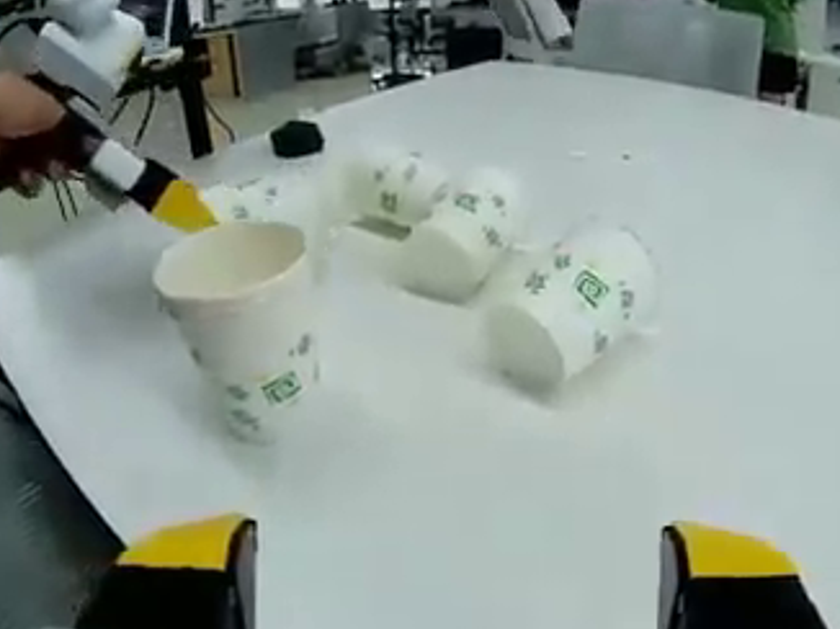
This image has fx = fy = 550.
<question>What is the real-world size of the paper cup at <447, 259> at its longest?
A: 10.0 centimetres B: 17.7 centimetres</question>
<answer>A</answer>
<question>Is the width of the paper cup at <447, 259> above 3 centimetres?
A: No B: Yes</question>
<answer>B</answer>
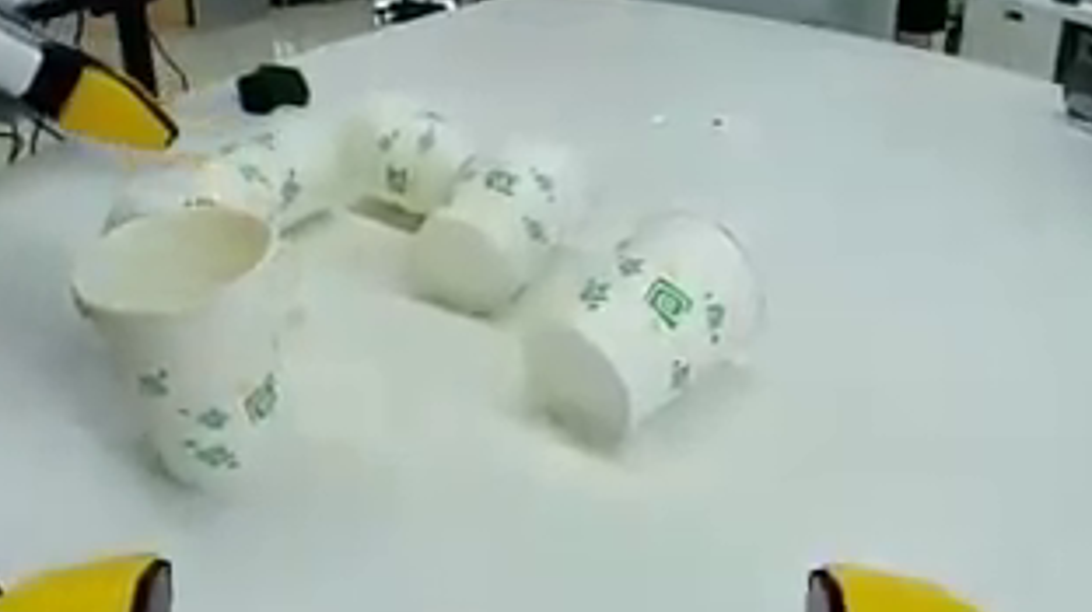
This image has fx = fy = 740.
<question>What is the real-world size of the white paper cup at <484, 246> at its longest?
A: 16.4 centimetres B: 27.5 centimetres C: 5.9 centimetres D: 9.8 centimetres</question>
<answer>D</answer>
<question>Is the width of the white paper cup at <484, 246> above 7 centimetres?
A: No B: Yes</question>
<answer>A</answer>
